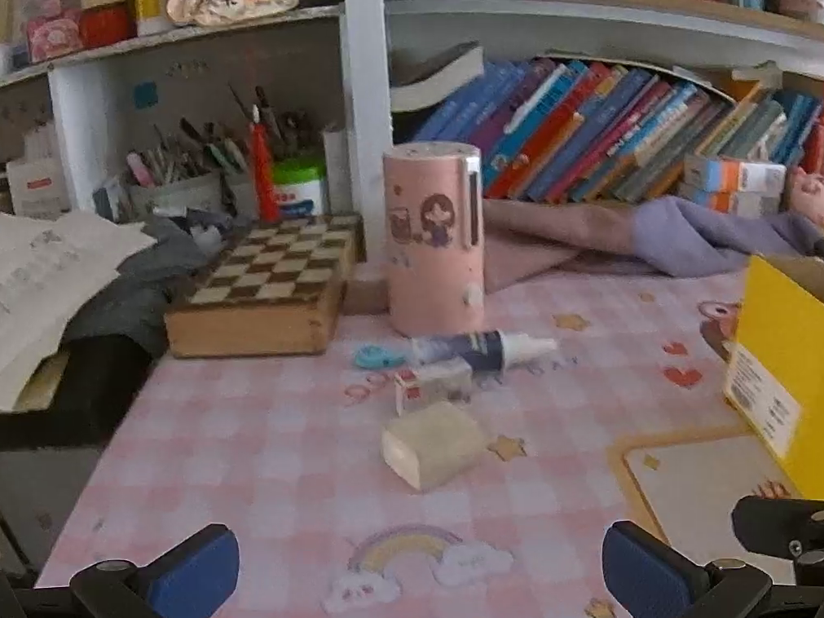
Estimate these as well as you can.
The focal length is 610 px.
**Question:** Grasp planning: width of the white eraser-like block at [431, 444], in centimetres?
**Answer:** 6.1 cm.

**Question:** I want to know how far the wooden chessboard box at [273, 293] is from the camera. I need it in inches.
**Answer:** 20.6 in.

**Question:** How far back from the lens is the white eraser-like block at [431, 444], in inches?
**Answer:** 14.9 in.

